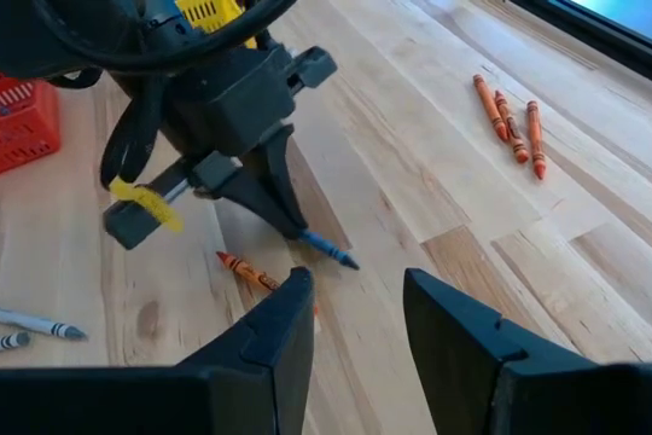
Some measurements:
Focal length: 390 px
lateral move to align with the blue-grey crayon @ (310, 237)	0.024 metres to the left
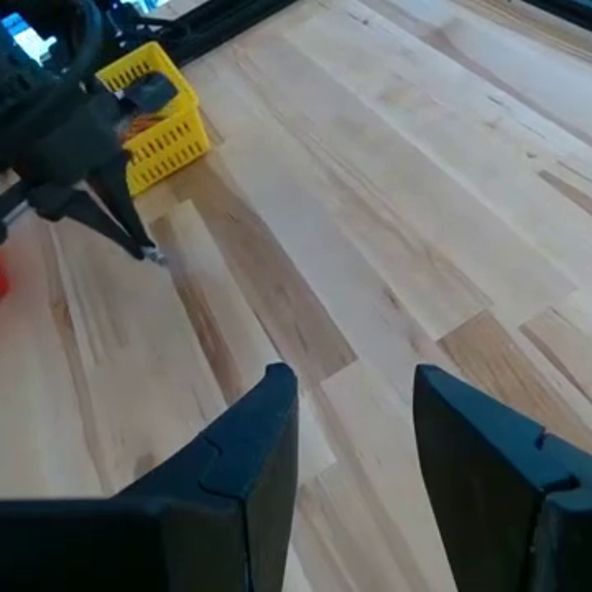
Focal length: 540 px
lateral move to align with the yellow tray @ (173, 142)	0.138 metres to the left
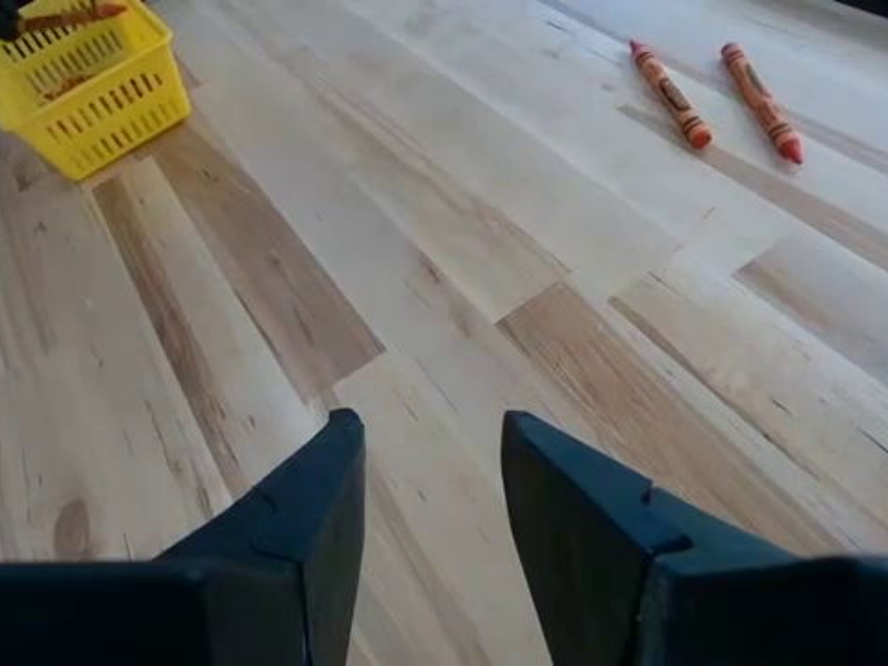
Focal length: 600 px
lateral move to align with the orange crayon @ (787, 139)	0.175 metres to the right
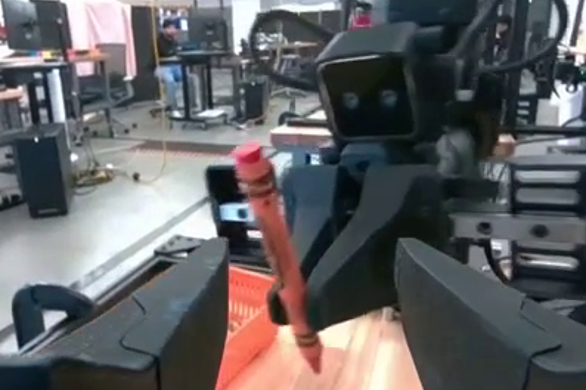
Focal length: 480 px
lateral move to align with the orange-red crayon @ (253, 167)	0.016 metres to the left
